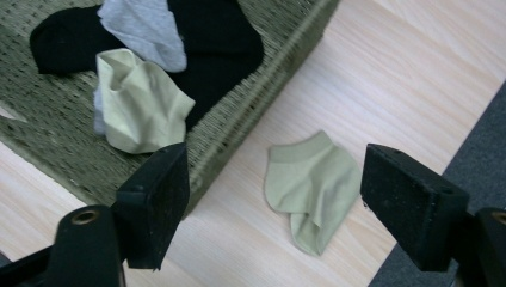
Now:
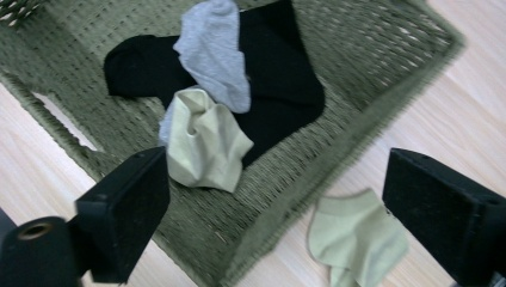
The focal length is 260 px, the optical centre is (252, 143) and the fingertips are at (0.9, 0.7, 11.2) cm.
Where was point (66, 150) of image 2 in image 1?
out of view
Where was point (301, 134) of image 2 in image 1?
[243, 86]
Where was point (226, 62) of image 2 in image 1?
[155, 23]
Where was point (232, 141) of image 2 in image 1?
[171, 102]
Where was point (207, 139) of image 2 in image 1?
[140, 99]
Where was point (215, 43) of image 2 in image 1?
[141, 5]
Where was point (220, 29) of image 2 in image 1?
out of view
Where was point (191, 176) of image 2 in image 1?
[131, 141]
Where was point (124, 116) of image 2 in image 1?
[61, 95]
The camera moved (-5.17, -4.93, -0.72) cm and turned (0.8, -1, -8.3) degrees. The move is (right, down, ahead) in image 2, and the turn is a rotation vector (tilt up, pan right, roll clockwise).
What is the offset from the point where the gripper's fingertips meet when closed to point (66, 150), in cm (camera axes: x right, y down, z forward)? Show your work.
Match in image 1: out of view, so can't triangulate
Depth ≈ 18.8 cm
Right of the camera ≈ -13.6 cm
Down from the camera ≈ 0.5 cm
From the fingertips = (right, down, depth) - fingertips = (-13.6, 0.5, 18.8) - (0.9, 0.7, 11.2) = (-14.5, -0.2, 7.6) cm
Would closing now pinch that exact spot? no
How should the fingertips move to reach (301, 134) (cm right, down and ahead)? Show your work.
Match in image 1: (243, 86)
Lens distortion: small
Corrected for the turn = (243, 86) rotated by (-0.8, 1, 8.3) degrees = (256, 89)
Parallax in x = 256 - 301 = -45 px
Pixels from centre = 256 - 252 = 4 px
Depth = (focal length · move right - pixels from centre · move ahead) / parallax = (260 · (-5.17) - 4 · (-0.72)) / (-45) = (-1344.2 - (-2.88)) / (-45) = -1341.32 / (-45) = 29.8 cm
Right of the camera = (x - centre x) · depth / focal length = (301 - 252) · 29.8 / 260 = 5.6 cm
Down from the camera = (y - centre y) · depth / focal length = (134 - 143) · 29.8 / 260 = -1.0 cm
From the fingertips = (right, down, depth) - fingertips = (5.6, -1.0, 29.8) - (0.9, 0.7, 11.2) = (4.7, -1.7, 18.6) cm
Would closing now pinch that exact spot? no
